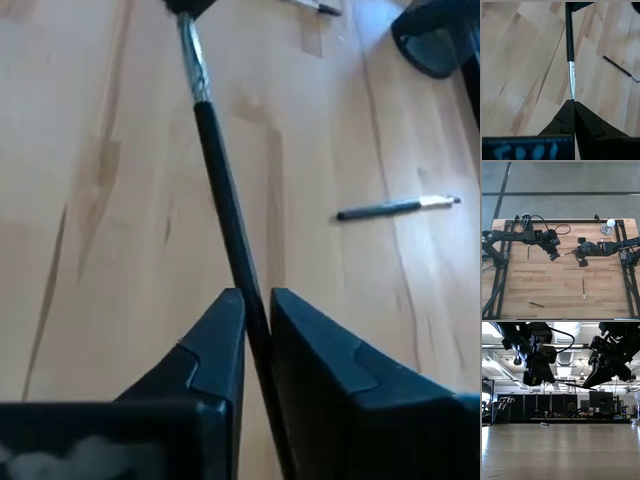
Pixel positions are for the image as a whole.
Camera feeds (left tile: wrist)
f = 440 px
Distance and direction, both horizontal and vertical, from the gripper's aim to the dark handle seen at <226, 219>?
Left 1.0 cm, up 2.0 cm.

Ignoring left-right and up-down, how far ahead of the fingers along the gripper's pointing direction is the dark handle seen at <226, 219>?
About 1.2 cm.

